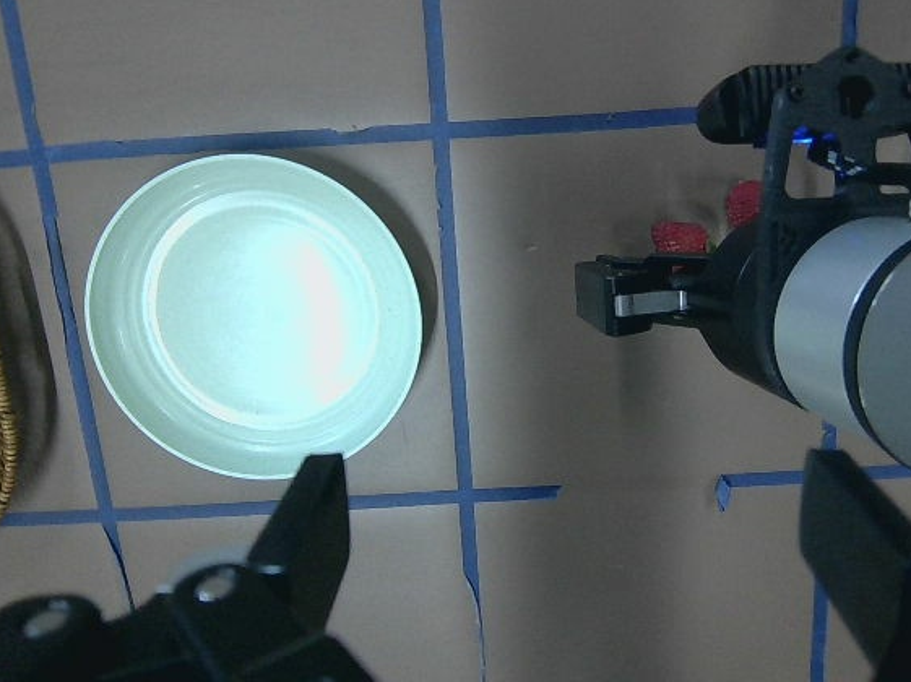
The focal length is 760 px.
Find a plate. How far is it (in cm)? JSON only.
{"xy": [254, 315], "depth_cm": 46.8}
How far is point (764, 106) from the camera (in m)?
0.282
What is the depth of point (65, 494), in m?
0.501
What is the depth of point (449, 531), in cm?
51.1
